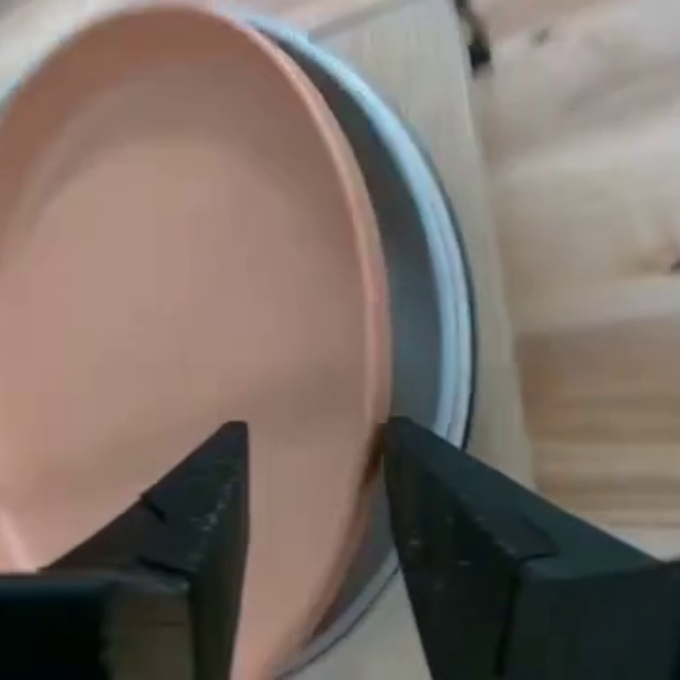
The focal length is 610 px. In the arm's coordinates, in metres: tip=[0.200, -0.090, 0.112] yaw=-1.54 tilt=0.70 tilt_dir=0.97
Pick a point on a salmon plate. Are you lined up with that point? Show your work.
Salmon plate: pixel (153, 284)
Spot straight below the gripper: (488, 402)
Gap right in the image ≈ -0.076 m
Gap up in the image ≈ 0.037 m
Image right, in the arm's axes = (cos(yaw), sin(yaw)) = (cos(-1.54), sin(-1.54)) = (0.031, -1.000)
Image up, in the arm's axes = (-sin(yaw), cos(yaw)) = (1.000, 0.031)
Move = gap right · image right + gap up · image up = -0.076 · (0.031, -1.000) + 0.037 · (1.000, 0.031) = (0.035, 0.077) m
Goal = tip + move = (0.200, -0.090) + (0.035, 0.077) = (0.235, -0.013) m
Length of the move = √(0.035² + 0.077²) = 0.085 m
Lined up (within 0.02 m)? 0.085 ≥ 0.02, so no
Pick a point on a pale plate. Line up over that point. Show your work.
Pale plate: pixel (427, 323)
Spot straight below the gripper: (488, 402)
Gap right in the image ≈ 0.011 m, ignoring height (the point only appears left of the landing spot because of the viewpoint)
Gap up in the image ≈ 0.023 m
Image right, in the arm's axes = (cos(yaw), sin(yaw)) = (cos(-1.54), sin(-1.54)) = (0.031, -1.000)
Image up, in the arm's axes = (-sin(yaw), cos(yaw)) = (1.000, 0.031)
Move = gap right · image right + gap up · image up = 0.011 · (0.031, -1.000) + 0.023 · (1.000, 0.031) = (0.023, -0.010) m
Goal = tip + move = (0.200, -0.090) + (0.023, -0.010) = (0.223, -0.100) m
Length of the move = √(0.023² + (-0.010)²) = 0.025 m
Already lined up (within 0.02 m)? 0.025 ≥ 0.02, so no
